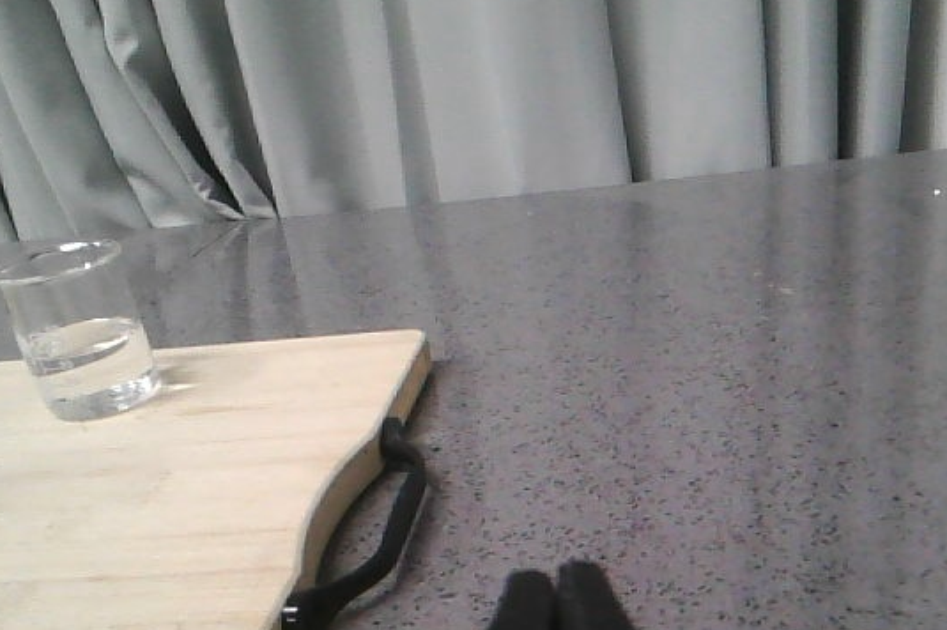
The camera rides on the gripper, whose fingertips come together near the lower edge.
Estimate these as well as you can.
Q1. To grab the black strap handle @ (310,611), do I steer left or right?
A1. left

Q2. how far in front of the tool tip is the black strap handle @ (310,611), along the approach
A2. 4 inches

